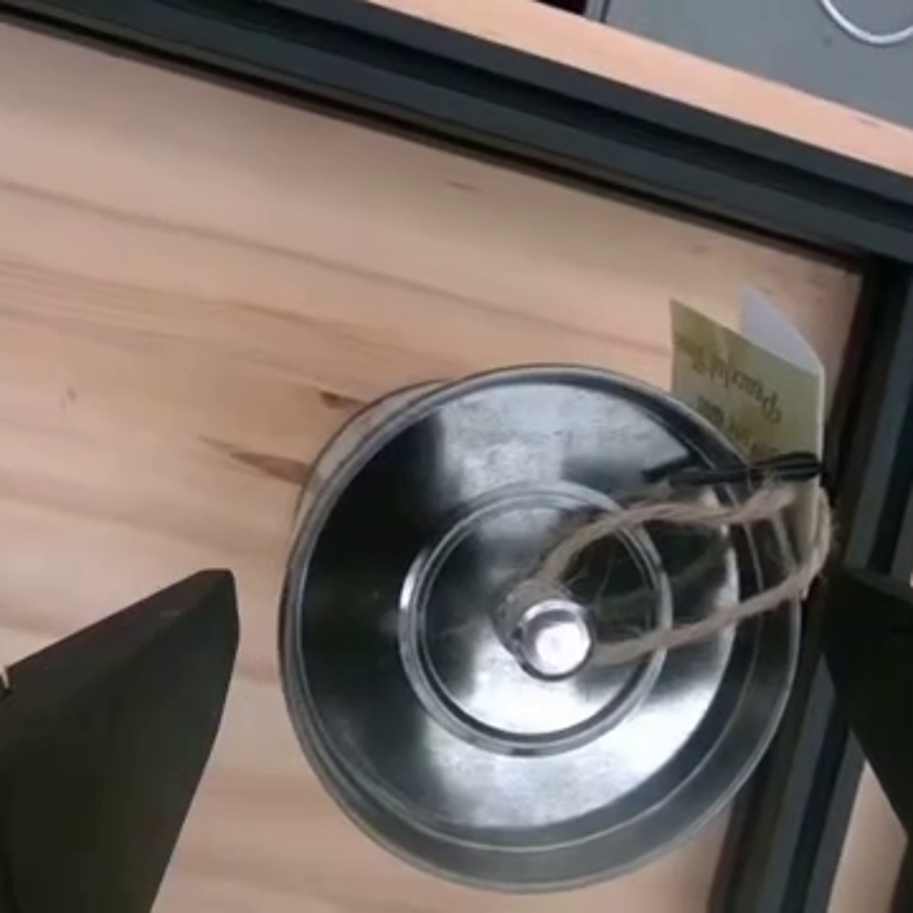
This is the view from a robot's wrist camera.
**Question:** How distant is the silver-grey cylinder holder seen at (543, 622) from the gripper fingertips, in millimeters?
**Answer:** Approximately 6 millimeters.

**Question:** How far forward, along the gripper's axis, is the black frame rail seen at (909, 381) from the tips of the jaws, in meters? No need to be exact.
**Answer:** Approximately 0.10 meters.

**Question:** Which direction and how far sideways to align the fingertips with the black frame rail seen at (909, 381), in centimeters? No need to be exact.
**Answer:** Right: 10 centimeters.

